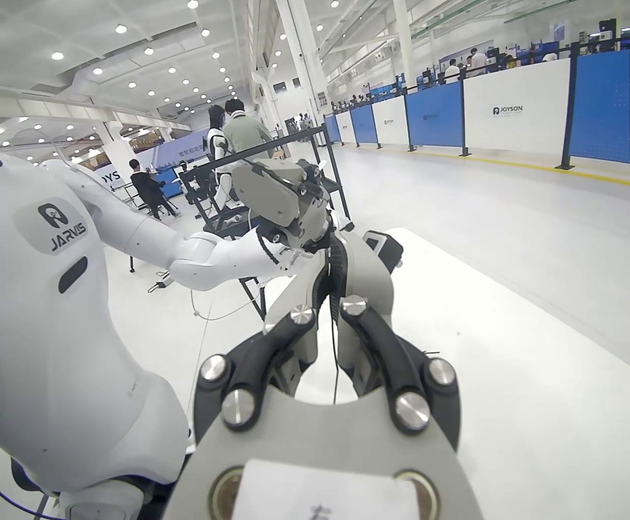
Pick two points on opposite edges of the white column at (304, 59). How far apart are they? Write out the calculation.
Physical size ≈ 46.5 cm
Endpoints: (294, 63), (318, 56)
Apparent size = √((318 - 294)² + (63 - 56)²) = 25 px
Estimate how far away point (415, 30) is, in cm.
499.0
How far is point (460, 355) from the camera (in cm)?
47.0
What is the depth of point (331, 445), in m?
0.053
